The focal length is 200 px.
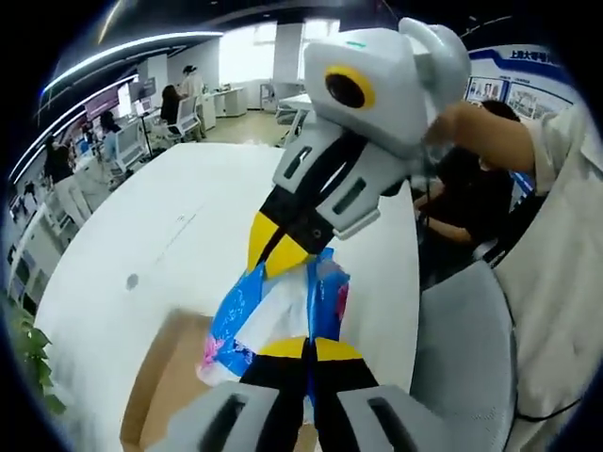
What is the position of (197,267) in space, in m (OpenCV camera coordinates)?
(-0.232, 0.046, 0.357)

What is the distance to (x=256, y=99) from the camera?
136.10 inches

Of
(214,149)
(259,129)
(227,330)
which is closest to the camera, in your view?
(227,330)

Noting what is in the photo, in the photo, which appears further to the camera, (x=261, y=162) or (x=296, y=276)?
(x=261, y=162)

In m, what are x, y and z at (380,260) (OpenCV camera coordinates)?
(0.148, 0.032, 0.407)

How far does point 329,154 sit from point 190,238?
1.340 ft

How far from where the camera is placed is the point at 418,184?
1011 mm

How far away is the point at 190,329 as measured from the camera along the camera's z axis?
0.25m

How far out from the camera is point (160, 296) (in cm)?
30.4

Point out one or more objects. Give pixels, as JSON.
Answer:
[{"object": "open cardboard shoe box", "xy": [160, 386]}]

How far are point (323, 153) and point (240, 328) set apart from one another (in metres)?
0.12

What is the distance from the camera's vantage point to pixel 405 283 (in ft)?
1.22

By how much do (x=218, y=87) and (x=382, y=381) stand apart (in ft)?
16.33

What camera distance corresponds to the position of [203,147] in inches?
29.55

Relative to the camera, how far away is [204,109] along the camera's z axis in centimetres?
246.0

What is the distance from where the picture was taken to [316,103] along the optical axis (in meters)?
0.10

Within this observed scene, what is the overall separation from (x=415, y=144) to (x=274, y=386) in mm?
126

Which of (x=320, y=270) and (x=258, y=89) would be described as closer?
(x=320, y=270)
